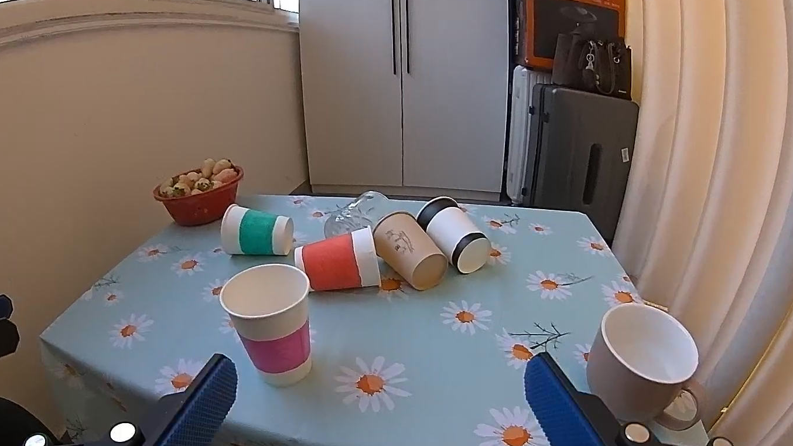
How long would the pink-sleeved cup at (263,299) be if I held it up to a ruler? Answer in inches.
4.1 in
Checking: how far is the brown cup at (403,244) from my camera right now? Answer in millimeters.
416 mm
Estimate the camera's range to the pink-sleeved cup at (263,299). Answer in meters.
0.291 m
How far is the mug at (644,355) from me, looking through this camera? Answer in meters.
0.260 m
